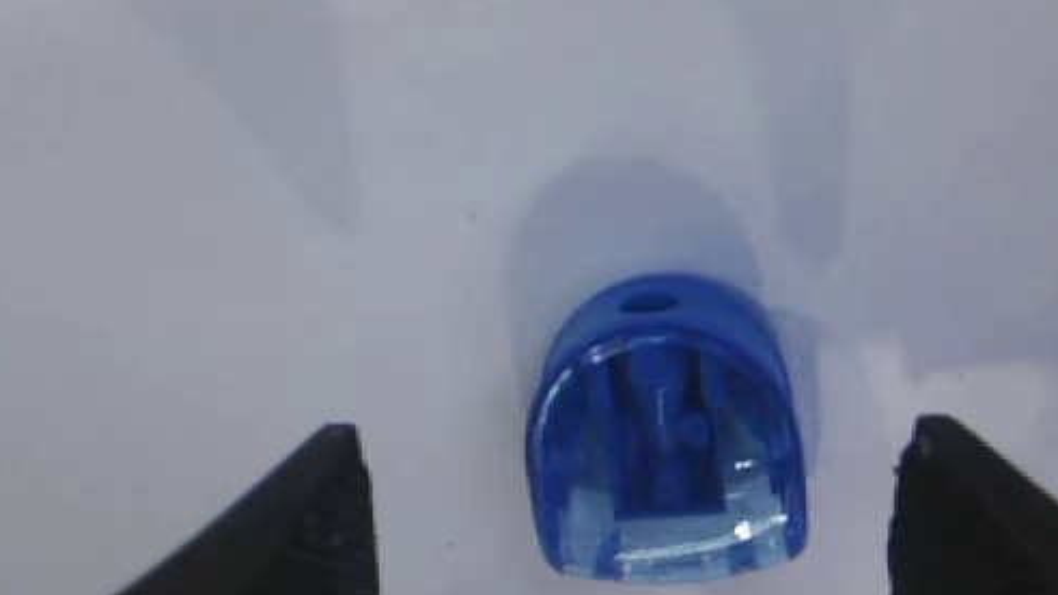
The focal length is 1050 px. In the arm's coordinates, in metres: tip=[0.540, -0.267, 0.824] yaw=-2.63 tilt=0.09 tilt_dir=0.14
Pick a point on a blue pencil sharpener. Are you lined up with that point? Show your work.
Blue pencil sharpener: at (664, 438)
Spot straight below the gripper: (631, 390)
Gap right in the image ≈ 0.004 m
Gap up in the image ≈ -0.007 m
Image right, in the arm's axes = (cos(yaw), sin(yaw)) = (cos(-2.63), sin(-2.63)) = (-0.872, -0.490)
Image up, in the arm's axes = (-sin(yaw), cos(yaw)) = (0.490, -0.872)
Move = gap right × image right + gap up × image up = 0.004 × (-0.872, -0.490) + (-0.007) × (0.490, -0.872) = (-0.007, 0.004) m
New position = tip + move = (0.540, -0.267) + (-0.007, 0.004) = (0.533, -0.263) m
Distance to move = √((-0.007)² + 0.004²) = 0.008 m
Lined up (within 0.02 m)? 0.008 < 0.02, so yes
